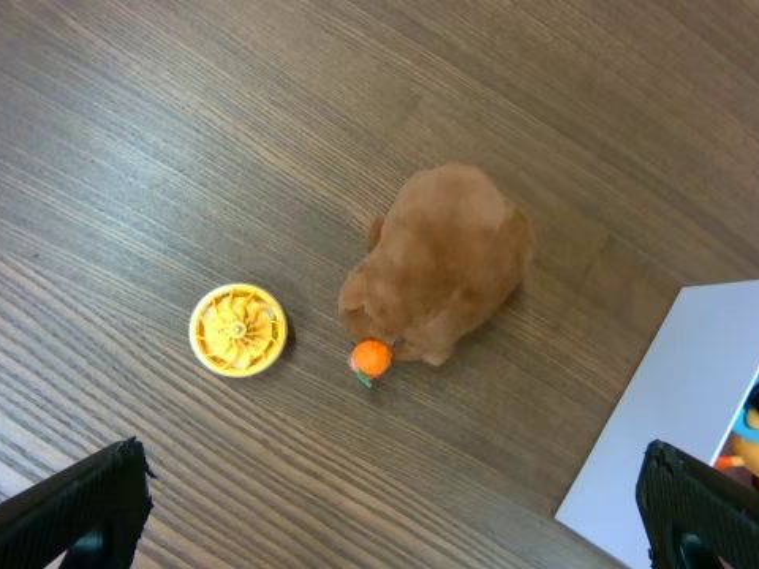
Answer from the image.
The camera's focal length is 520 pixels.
<question>Please say if the brown plush bear is on the left or right of the tool.
A) right B) left</question>
<answer>A) right</answer>
<question>What is the remaining forward travel for the fingers to reach the brown plush bear?
A) 3.6 cm B) 7.4 cm C) 15.3 cm D) 31.7 cm</question>
<answer>C) 15.3 cm</answer>
